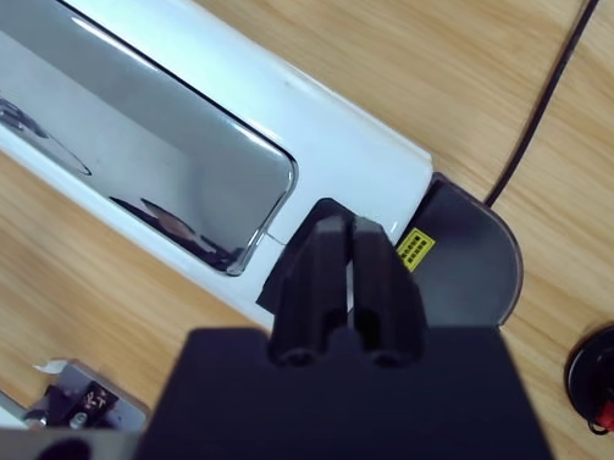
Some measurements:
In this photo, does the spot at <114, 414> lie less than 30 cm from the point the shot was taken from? nope
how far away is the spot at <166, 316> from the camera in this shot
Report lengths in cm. 40.0
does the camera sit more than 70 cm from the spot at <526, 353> nope
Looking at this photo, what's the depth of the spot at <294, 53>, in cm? 32.9
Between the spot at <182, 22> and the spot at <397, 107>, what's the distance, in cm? 22.5
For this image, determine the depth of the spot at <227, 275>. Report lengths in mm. 135
